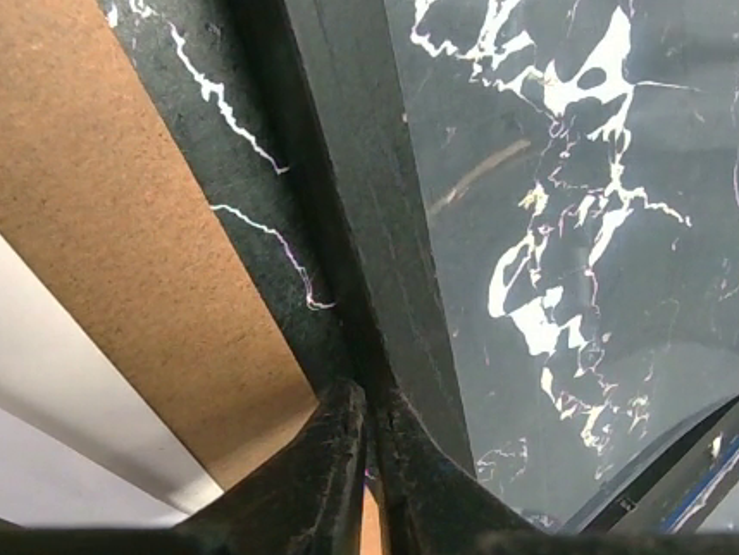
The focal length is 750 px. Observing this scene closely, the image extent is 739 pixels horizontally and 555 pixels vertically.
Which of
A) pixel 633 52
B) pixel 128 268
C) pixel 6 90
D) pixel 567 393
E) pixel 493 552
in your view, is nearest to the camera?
pixel 493 552

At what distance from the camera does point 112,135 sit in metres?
0.100

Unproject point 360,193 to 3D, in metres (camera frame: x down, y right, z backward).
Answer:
(-0.014, -0.001, -0.122)

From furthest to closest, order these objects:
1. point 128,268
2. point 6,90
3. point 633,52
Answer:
point 633,52
point 128,268
point 6,90

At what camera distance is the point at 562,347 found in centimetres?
21.5

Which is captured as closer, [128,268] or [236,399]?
[128,268]

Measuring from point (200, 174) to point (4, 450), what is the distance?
0.051 m

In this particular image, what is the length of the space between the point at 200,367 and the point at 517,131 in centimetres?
8.0

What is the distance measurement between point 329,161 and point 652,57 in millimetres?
97

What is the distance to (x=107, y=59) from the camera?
0.311 ft

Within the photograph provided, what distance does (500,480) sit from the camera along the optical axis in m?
0.231

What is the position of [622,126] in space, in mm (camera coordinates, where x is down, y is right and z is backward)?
(-36, 61, -179)

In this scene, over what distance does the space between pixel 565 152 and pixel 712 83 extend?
58 millimetres

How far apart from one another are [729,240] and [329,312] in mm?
171

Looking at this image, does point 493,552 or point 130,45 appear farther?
point 130,45

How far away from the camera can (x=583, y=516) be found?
0.293 m

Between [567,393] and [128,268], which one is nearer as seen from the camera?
[128,268]

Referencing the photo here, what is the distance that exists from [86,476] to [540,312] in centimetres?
12.1

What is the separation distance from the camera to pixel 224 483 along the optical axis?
0.147 meters

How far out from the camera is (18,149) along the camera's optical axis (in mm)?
93

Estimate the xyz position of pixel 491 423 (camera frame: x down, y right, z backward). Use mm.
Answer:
(41, 35, -208)

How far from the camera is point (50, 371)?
11.0 cm

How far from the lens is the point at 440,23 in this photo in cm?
12.8
